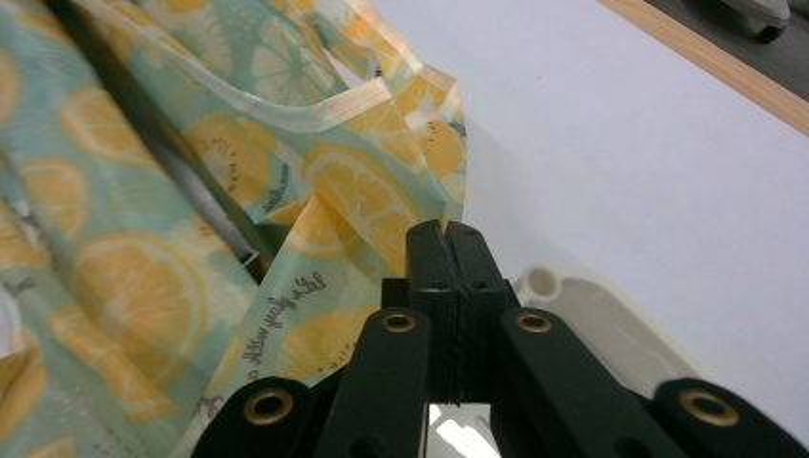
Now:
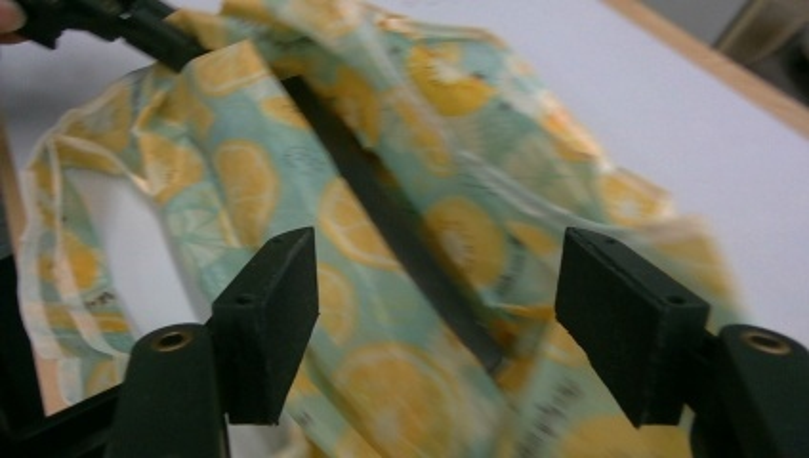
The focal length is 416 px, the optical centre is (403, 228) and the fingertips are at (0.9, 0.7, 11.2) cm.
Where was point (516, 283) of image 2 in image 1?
[282, 196]
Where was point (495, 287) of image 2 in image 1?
[263, 203]
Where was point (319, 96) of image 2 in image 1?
[83, 16]
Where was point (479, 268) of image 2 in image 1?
[245, 185]
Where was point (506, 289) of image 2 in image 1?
[274, 203]
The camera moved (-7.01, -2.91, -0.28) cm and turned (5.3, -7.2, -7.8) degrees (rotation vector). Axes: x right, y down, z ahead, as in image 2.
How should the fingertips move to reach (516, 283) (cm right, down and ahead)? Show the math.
In image 1: (282, 196)
Lens distortion: small
Without the rotation = (282, 196) rotated by (-5.3, 7.2, 7.8) degrees = (340, 223)
Shift in x = 340 - 516 = -176 px
Pixels from centre = 340 - 403 = -63 px
Depth = (focal length * move right - pixels from centre * move ahead) / shift = (416 * (-7.01) - (-63) * (-0.28)) / (-176) = (-2916.16 - 17.64) / (-176) = -2933.8 / (-176) = 16.7 cm
Right of the camera = (x - centre x) * depth / focal length = (516 - 403) * 16.7 / 416 = 4.5 cm
Down from the camera = (y - centre y) * depth / focal length = (283 - 228) * 16.7 / 416 = 2.2 cm
Offset = (right, down, depth) - fingertips = (4.5, 2.2, 16.7) - (0.9, 0.7, 11.2) = (3.6, 1.5, 5.5) cm
Between the fingers? no
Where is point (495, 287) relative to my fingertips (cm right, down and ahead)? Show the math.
In image 1: (263, 203)
Lens distortion: small
Without the rotation = (263, 203) rotated by (-5.3, 7.2, 7.8) degrees = (321, 227)
Shift in x = 321 - 495 = -174 px
Pixels from centre = 321 - 403 = -82 px
Depth = (focal length * move right - pixels from centre * move ahead) / shift = (416 * (-7.01) - (-82) * (-0.28)) / (-174) = (-2916.16 - 22.96) / (-174) = -2939.12 / (-174) = 16.9 cm
Right of the camera = (x - centre x) * depth / focal length = (495 - 403) * 16.9 / 416 = 3.7 cm
Down from the camera = (y - centre y) * depth / focal length = (287 - 228) * 16.9 / 416 = 2.4 cm
Offset = (right, down, depth) - fingertips = (3.7, 2.4, 16.9) - (0.9, 0.7, 11.2) = (2.8, 1.7, 5.7) cm
Between the fingers? no
